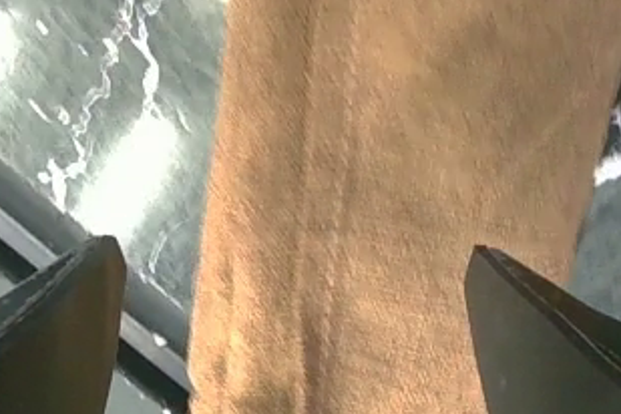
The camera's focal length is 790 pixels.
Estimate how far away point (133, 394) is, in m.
0.27
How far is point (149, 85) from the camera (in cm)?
21.0
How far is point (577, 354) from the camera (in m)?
0.09
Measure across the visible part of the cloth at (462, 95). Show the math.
Real size ~ 7.8 cm
Endpoints: (223, 77), (610, 107)
Size in the image = sqrt((610 - 223)**2 + (107 - 77)**2) = 388 px
